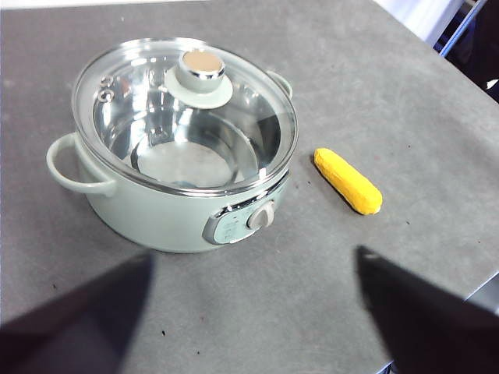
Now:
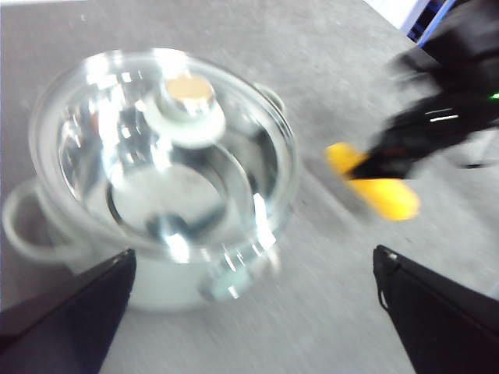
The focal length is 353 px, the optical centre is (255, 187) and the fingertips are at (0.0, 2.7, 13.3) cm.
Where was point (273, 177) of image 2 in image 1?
[275, 147]
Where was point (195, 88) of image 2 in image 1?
[207, 63]
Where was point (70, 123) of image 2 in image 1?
[106, 92]
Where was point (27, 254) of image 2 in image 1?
[65, 183]
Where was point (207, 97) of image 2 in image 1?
[217, 71]
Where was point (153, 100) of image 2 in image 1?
[173, 71]
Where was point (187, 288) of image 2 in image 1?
[194, 227]
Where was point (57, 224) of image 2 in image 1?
[90, 165]
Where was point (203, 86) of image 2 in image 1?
[215, 61]
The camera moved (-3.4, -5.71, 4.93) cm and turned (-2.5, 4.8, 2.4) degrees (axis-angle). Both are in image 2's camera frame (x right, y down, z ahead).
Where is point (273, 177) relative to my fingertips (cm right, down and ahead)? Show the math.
Same point in image 1: (275, 147)
Lens distortion: small
With the camera's turn undone = (275, 147) rotated by (2.5, -4.8, -2.4) degrees = (243, 131)
Disparity in y = 131 - 177 = -46 px
Pixels from centre = 131 - 187 = -56 px
Depth = (focal length * move down - pixels from centre * move ahead) / disparity = (353 * (-5.71) - (-56) * 4.93) / (-46) = (-2015.63 - (-276.08)) / (-46) = -1739.55 / (-46) = 37.8 cm
Right of the camera = (x - centre x) * depth / focal length = (273 - 255) * 37.8 / 353 = 1.9 cm
Down from the camera = (y - centre y) * depth / focal length = (177 - 187) * 37.8 / 353 = -1.1 cm
Offset = (right, down, depth) - fingertips = (1.9, -1.1, 37.8) - (0.0, 2.7, 13.3) = (1.9, -3.8, 24.5) cm
Would closing now pinch that exact spot? no
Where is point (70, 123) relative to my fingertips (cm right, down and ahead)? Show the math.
Same point in image 1: (106, 92)
Lens distortion: small
With the camera's turn undone = (106, 92) rotated by (2.5, -4.8, -2.4) degrees = (63, 78)
Disparity in y = 78 - 123 = -45 px
Pixels from centre = 78 - 187 = -109 px
Depth = (focal length * move down - pixels from centre * move ahead) / disparity = (353 * (-5.71) - (-109) * 4.93) / (-45) = (-2015.63 - (-537.37)) / (-45) = -1478.26 / (-45) = 32.9 cm
Right of the camera ≈ -17.1 cm
Down from the camera ≈ -5.9 cm
Offset = (right, down, depth) - fingertips = (-17.1, -5.9, 32.9) - (0.0, 2.7, 13.3) = (-17.1, -8.6, 19.6) cm
Would closing now pinch that exact spot? no
